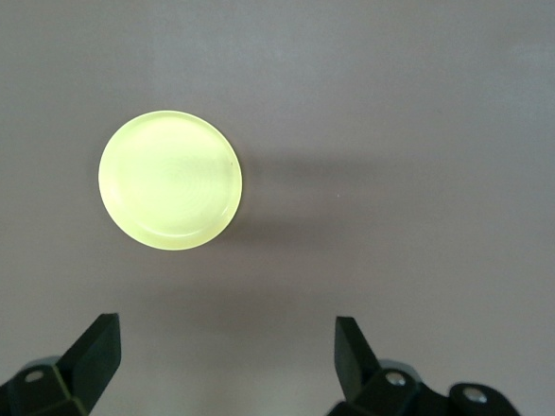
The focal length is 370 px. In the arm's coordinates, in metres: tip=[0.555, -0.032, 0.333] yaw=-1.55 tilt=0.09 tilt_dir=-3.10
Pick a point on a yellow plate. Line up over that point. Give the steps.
Yellow plate: pixel (169, 169)
Spot straight below the gripper: (243, 182)
Error right in the image ≈ -0.097 m
Error up in the image ≈ 0.021 m
Image right, in the arm's axes = (cos(yaw), sin(yaw)) = (cos(-1.55), sin(-1.55)) = (0.021, -1.000)
Image up, in the arm's axes = (-sin(yaw), cos(yaw)) = (1.000, 0.021)
Move = error right × image right + error up × image up = -0.097 × (0.021, -1.000) + 0.021 × (1.000, 0.021) = (0.019, 0.097) m
Target = tip + move = (0.555, -0.032) + (0.019, 0.097) = (0.574, 0.065) m
Length of the move = √(0.019² + 0.097²) = 0.099 m
Lined up before the move (within 0.02 m)? 0.099 ≥ 0.02, so no
